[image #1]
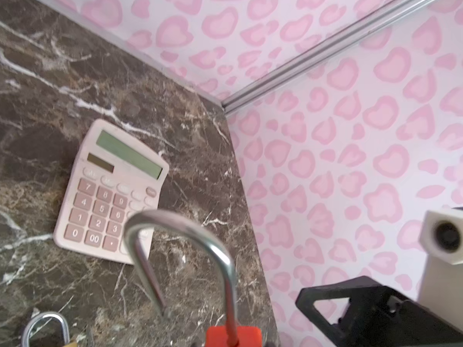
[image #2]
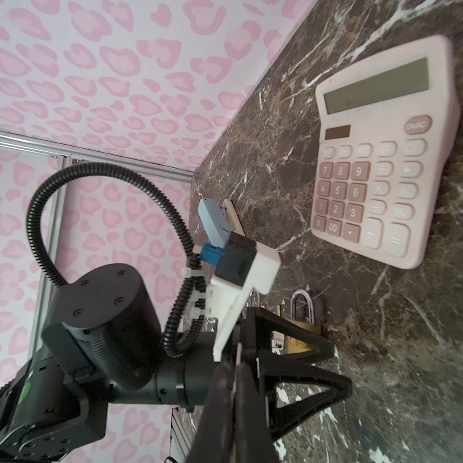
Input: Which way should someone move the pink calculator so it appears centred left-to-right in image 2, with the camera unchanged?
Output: left
